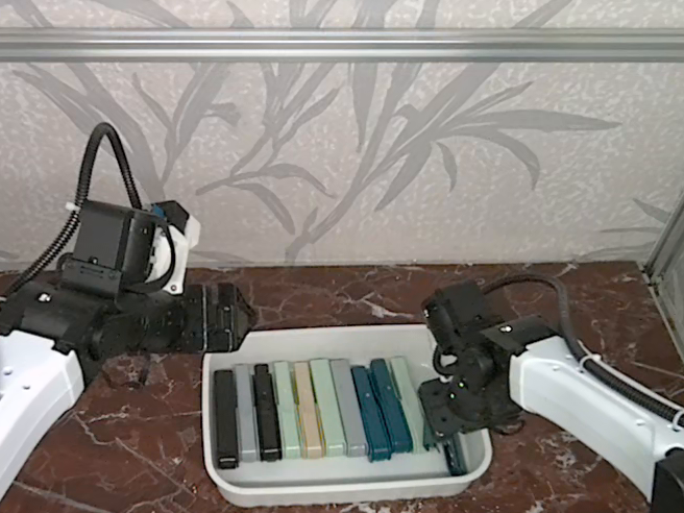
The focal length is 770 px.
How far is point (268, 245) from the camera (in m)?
1.238
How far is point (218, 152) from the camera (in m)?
1.110
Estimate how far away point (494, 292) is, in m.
0.863
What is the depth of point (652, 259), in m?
1.251
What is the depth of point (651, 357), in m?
1.130
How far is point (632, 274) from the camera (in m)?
1.229
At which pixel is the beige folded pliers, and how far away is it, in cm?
(312, 441), 99.1 cm
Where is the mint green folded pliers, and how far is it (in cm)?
(289, 431), 99.9 cm
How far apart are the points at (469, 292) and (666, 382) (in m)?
0.492
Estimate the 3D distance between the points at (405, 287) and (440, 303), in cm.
42.4
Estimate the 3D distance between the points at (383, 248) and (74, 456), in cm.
58.7
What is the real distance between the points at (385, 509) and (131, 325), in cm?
46.2
